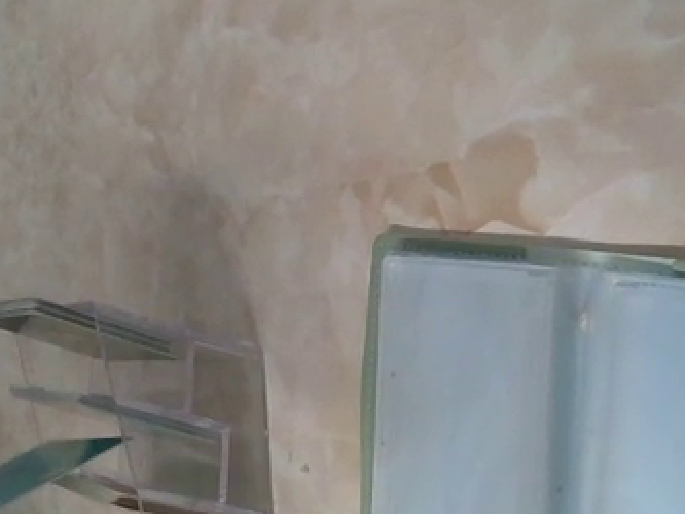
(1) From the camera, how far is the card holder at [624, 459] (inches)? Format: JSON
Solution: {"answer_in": 6.9}
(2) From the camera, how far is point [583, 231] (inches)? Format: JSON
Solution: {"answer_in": 7.6}
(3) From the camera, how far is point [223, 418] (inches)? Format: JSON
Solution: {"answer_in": 12.9}
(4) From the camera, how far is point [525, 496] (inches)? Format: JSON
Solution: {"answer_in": 7.6}
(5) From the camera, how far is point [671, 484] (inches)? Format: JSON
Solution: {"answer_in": 6.5}
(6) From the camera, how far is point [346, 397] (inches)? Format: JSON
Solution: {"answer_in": 10.5}
